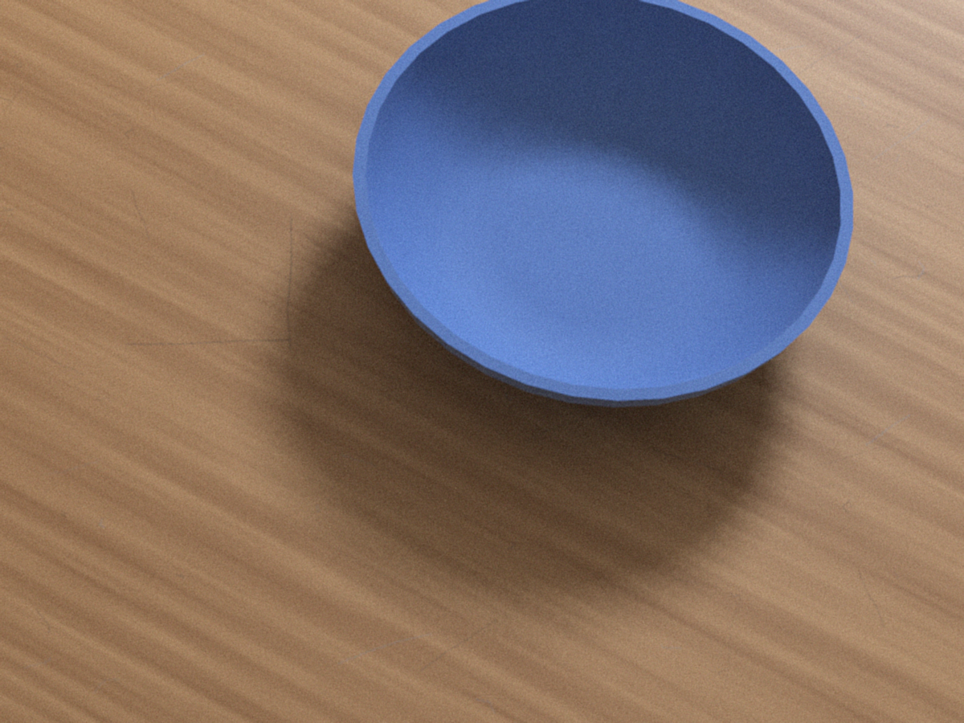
point (818, 216) camera range ... 67.7 cm
depth reading for the bowl at (602, 197) ... 69.4 cm
point (609, 251) camera range ... 68.5 cm
depth at point (538, 98) ... 70.2 cm
viewer distance to point (582, 160) ... 69.9 cm
camera-to-point (336, 18) distance ... 71.9 cm
point (300, 353) depth ... 66.7 cm
dist point (336, 18) to point (300, 353) ... 9.9 cm
